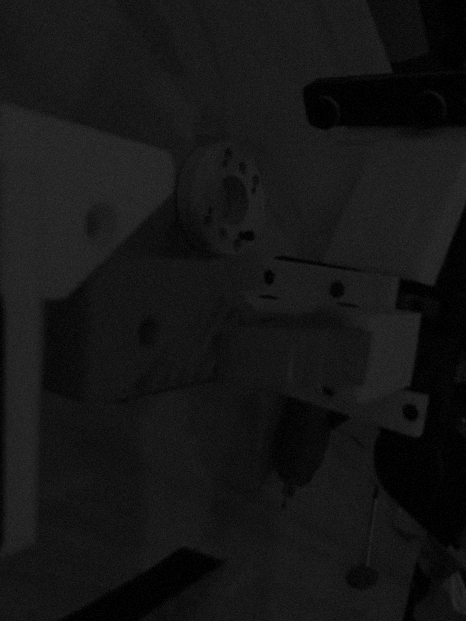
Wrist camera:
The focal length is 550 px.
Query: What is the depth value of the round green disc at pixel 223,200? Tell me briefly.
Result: The depth is 44.1 cm.
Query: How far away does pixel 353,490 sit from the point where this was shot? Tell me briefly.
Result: Its depth is about 67.9 cm.
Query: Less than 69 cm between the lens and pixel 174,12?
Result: yes
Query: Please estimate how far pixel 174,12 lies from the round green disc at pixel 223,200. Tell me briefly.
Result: Close to 13.9 cm.
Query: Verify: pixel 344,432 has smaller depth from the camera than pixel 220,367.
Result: no
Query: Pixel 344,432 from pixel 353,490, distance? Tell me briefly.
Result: ~8.4 cm
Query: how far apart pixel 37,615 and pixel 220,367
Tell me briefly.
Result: Close to 25.4 cm.
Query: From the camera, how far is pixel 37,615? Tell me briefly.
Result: It's 33.5 cm away.
